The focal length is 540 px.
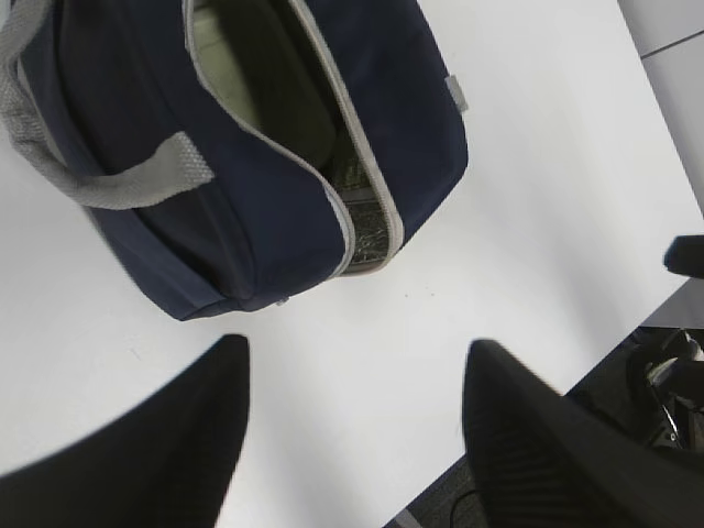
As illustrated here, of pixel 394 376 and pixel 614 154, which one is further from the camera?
pixel 614 154

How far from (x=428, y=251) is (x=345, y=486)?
179 mm

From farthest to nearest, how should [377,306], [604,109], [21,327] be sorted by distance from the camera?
[604,109], [377,306], [21,327]

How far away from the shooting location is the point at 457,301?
1.413 feet

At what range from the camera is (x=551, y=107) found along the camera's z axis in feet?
1.689

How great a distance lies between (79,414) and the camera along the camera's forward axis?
0.948 ft

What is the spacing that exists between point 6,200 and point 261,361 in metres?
0.167

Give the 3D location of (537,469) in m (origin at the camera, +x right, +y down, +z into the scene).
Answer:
(0.028, 0.033, 0.081)

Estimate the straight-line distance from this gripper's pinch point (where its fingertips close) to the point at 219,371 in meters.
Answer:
0.036

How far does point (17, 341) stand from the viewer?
279mm

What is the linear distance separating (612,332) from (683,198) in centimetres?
18.9

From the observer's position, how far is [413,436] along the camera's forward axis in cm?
39.4

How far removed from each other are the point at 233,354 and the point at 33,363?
0.757 feet

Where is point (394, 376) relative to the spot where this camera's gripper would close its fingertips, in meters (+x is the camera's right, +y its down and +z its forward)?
(0.028, 0.063, 0.272)

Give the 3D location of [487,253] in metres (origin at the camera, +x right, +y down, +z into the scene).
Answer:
(0.114, 0.006, 0.455)

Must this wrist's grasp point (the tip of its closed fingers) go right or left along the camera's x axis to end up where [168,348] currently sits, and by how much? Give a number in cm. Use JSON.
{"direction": "left", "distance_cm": 10.7}

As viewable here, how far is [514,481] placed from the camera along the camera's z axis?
0.091m

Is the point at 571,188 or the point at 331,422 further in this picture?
the point at 571,188

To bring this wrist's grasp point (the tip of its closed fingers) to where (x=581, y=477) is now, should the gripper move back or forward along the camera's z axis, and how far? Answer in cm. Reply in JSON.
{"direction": "back", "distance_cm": 5.3}

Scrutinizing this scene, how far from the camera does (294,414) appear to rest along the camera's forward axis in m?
0.353

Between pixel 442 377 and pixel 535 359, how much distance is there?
105 mm

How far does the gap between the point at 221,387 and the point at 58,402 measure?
0.237m

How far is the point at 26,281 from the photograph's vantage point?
284 mm

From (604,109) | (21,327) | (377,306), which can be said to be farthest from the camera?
(604,109)

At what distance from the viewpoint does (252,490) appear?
1.091 feet

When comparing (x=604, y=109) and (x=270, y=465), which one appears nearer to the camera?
(x=270, y=465)

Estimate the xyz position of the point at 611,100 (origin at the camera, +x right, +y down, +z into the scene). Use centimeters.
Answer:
(26.3, -14.8, 55.5)
